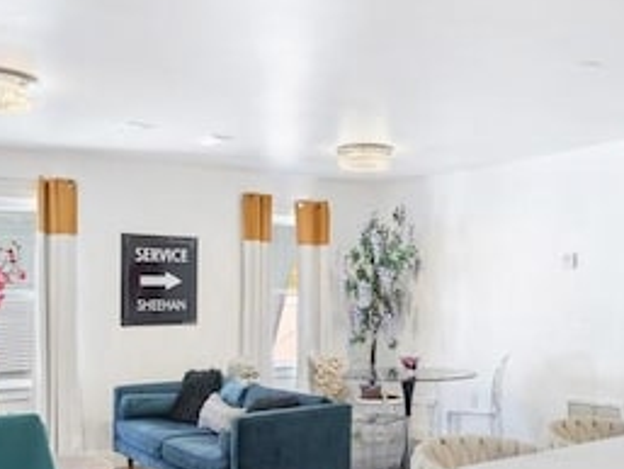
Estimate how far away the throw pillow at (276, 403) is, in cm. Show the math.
Endpoints: (245, 407), (301, 401)
True size ≈ 36.1 cm
Size in the image = √((301 - 245)² + (407 - 401)²) = 56 px
Focal length ≈ 790 px
Depth = focal length × true size / size in the image = 790 × 36.1 / 56 = 509.3 cm
